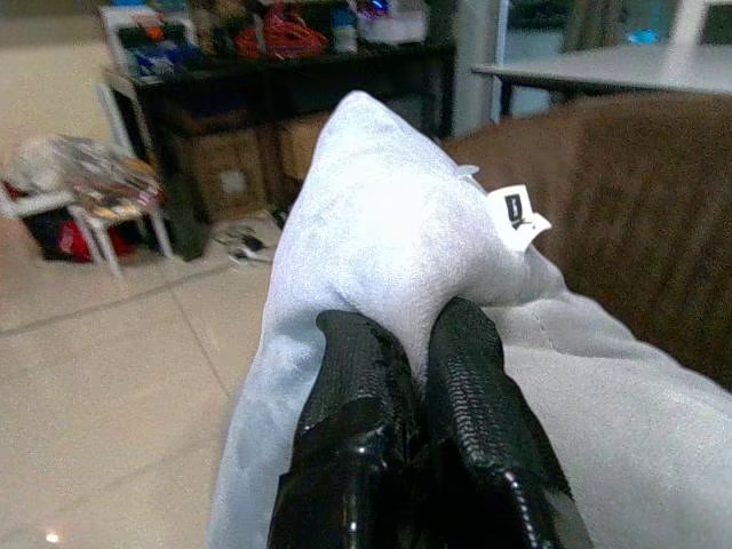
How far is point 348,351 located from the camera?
72 millimetres

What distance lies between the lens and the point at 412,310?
7.9 centimetres

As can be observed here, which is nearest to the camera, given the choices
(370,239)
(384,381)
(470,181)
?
(384,381)

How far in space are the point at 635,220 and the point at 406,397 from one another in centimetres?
69.4

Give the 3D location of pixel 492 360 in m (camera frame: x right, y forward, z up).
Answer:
(0.019, 0.070, -0.013)

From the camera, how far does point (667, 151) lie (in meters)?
0.63

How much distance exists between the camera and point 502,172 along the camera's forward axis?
731 mm

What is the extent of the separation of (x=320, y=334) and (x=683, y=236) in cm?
66.3

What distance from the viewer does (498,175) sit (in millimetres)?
732

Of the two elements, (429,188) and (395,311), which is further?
(429,188)

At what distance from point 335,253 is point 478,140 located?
2.366 ft

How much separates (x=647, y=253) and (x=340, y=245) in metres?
0.67

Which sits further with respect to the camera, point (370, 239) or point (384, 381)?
point (370, 239)

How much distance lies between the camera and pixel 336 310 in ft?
0.29

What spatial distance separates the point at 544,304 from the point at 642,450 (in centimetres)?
5.0

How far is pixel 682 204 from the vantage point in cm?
61.0

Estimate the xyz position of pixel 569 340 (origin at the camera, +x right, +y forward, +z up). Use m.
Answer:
(0.058, 0.135, -0.020)

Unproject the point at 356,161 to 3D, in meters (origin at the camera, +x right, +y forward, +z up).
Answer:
(-0.003, 0.127, 0.030)

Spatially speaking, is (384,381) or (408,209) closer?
(384,381)

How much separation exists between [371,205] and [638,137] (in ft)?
2.31

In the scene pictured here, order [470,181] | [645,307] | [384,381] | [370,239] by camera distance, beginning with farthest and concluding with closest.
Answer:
[645,307]
[470,181]
[370,239]
[384,381]

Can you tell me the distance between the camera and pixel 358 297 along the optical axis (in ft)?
0.28

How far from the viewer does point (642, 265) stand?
2.113 feet
